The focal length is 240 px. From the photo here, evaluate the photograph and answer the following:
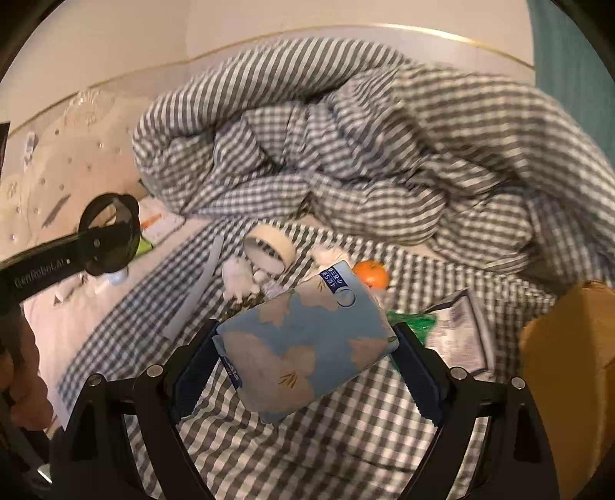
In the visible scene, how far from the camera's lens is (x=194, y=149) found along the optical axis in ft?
1.343

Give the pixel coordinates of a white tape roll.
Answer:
(269, 248)

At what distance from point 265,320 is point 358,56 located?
1.595 ft

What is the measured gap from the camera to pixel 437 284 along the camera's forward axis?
1.090ft

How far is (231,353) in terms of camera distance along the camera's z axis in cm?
9.6

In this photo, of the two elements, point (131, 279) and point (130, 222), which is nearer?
point (130, 222)

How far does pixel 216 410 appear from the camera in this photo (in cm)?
21.7

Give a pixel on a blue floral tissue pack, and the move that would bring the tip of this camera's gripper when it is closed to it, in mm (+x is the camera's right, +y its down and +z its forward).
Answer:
(308, 342), offset (-1, 0, -31)

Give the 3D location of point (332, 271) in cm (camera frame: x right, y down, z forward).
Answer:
(1.2, 0.6, 11.5)

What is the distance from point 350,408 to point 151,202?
30.62 inches

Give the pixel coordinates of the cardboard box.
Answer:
(569,365)

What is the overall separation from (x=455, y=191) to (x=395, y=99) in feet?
0.562

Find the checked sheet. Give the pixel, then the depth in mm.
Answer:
(327, 442), 189 mm

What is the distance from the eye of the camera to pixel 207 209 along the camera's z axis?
49.8cm

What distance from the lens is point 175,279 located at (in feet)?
1.227

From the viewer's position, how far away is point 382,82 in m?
0.277

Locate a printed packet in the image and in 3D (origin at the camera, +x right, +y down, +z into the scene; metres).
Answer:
[459, 327], at (0.179, 0.082, 0.230)

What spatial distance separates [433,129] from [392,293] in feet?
0.819

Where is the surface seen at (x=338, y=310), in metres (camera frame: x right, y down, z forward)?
(0.014, 0.024, 0.105)

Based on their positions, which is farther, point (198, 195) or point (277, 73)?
point (198, 195)

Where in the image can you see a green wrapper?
(413, 323)

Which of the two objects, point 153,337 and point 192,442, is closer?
point 192,442

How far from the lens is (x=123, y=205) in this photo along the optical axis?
5.56 inches
